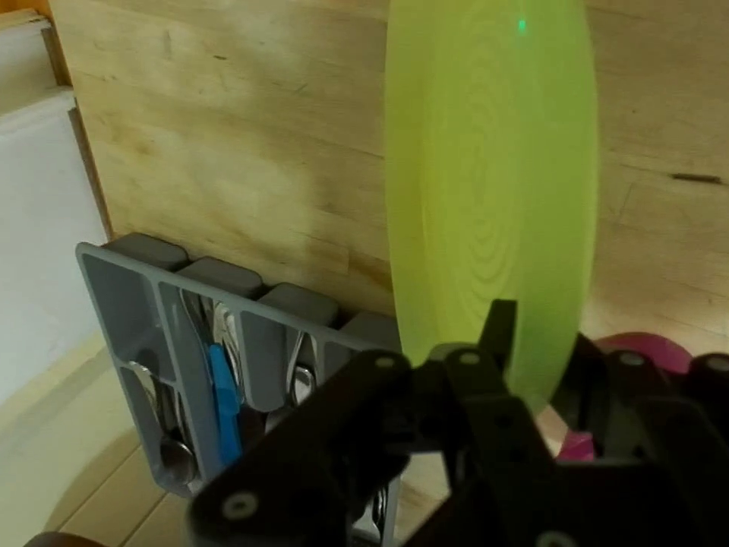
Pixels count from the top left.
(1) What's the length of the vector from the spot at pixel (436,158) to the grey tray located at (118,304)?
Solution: 30.7cm.
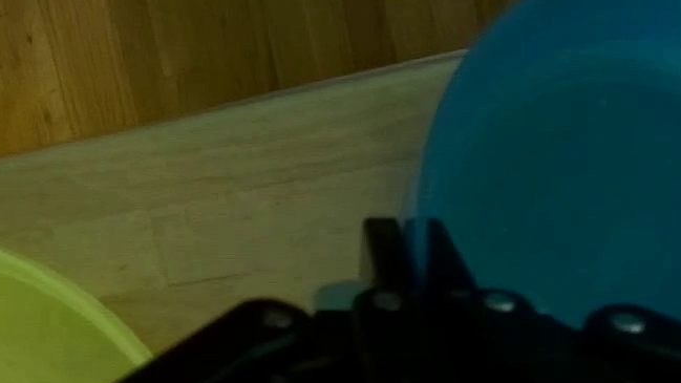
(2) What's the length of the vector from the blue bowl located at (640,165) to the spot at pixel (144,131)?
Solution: 12.5cm.
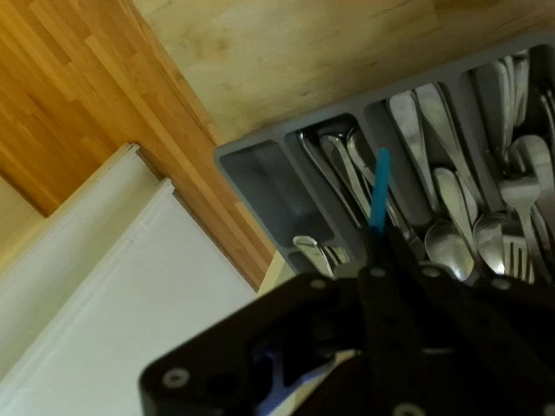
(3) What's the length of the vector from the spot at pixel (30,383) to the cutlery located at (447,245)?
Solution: 137.0cm.
